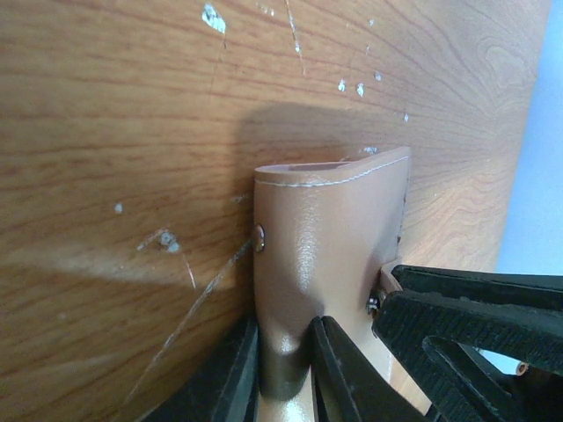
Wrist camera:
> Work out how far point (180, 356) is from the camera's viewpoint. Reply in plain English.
By my estimate, point (180, 356) is 8.1cm from the camera.
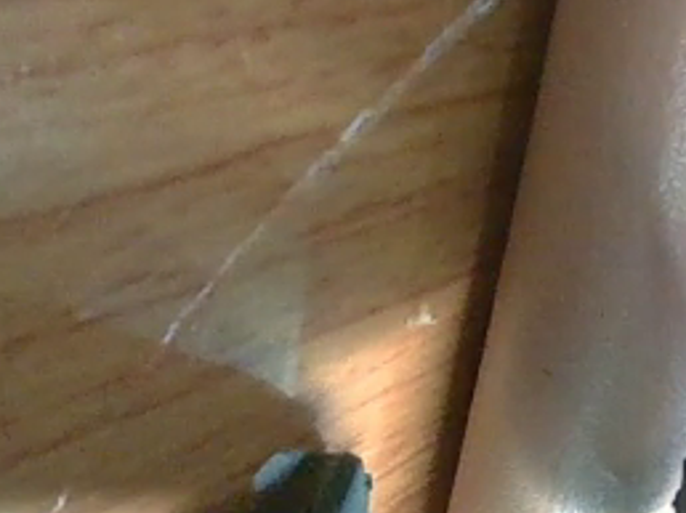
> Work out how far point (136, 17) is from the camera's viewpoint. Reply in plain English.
By my estimate, point (136, 17) is 6.2cm from the camera.
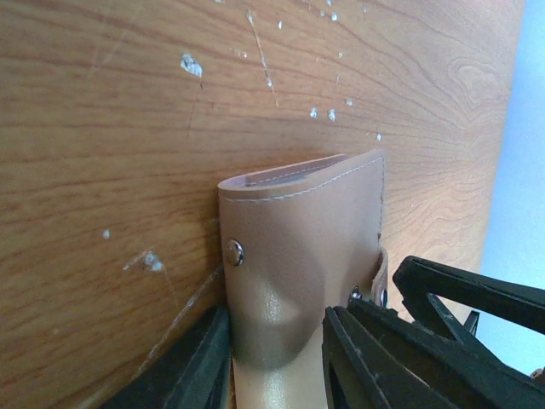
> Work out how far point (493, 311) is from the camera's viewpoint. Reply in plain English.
By my estimate, point (493, 311) is 11.5cm from the camera.
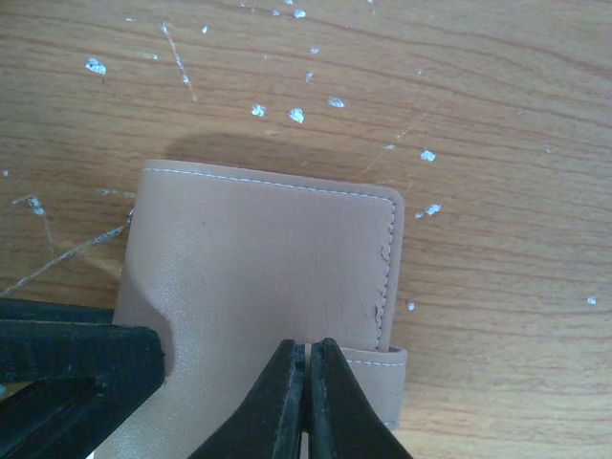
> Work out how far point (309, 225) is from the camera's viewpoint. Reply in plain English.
By my estimate, point (309, 225) is 10.1cm from the camera.
